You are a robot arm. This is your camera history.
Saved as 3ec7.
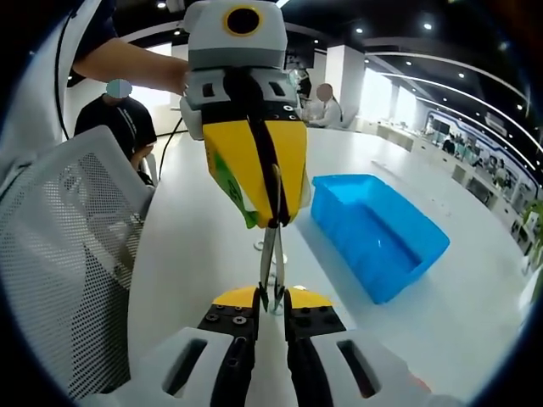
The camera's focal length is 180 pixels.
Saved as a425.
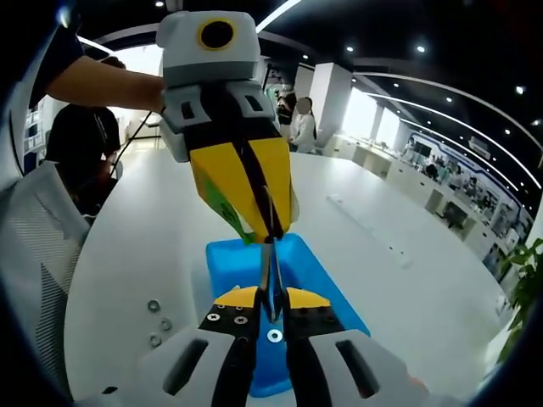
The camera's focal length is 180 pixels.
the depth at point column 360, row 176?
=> Roughly 80.3 cm
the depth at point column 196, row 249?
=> Roughly 24.3 cm
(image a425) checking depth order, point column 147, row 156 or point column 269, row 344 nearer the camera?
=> Point column 269, row 344
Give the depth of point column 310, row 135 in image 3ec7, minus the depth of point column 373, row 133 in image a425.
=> -357.4 cm
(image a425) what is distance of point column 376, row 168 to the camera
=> Roughly 260.7 cm
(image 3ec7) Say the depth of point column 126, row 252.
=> Roughly 16.7 cm
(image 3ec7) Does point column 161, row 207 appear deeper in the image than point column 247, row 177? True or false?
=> True
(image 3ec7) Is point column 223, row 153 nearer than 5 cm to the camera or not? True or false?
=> False
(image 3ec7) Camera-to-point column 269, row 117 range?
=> Roughly 8.3 cm
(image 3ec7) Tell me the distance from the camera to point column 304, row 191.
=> Roughly 7.1 cm
